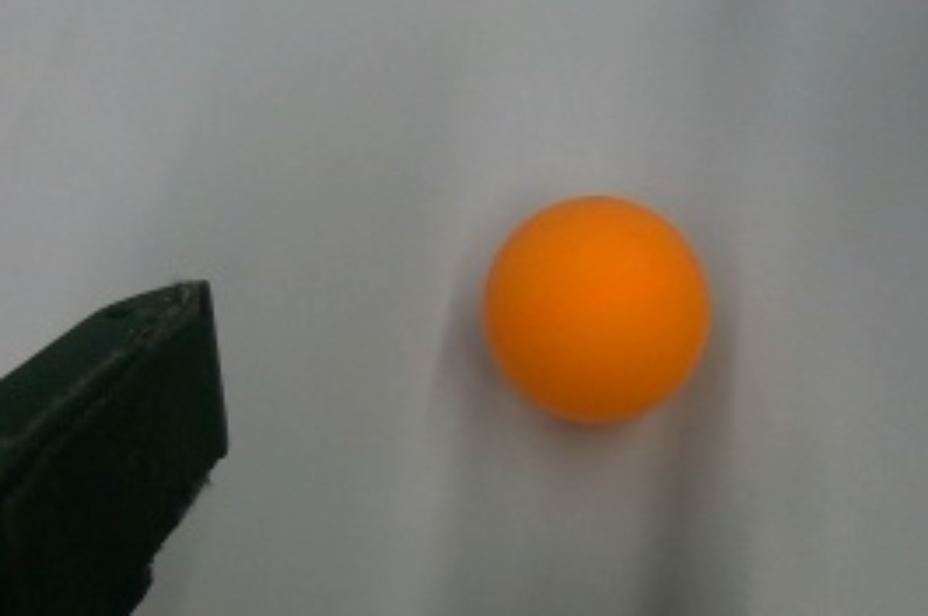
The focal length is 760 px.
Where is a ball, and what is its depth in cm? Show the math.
Position in the image: (597, 309)
Edge pixels: (598, 197), (598, 425)
Span in the image = 425 - 197 = 228 px
True span ~ 3.8 cm
Distance = focal length * true span / span in the image = 760 * 3.8 / 228 = 12.7 cm
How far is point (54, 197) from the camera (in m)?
0.179
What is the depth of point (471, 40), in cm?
18.6
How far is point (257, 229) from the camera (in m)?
0.172
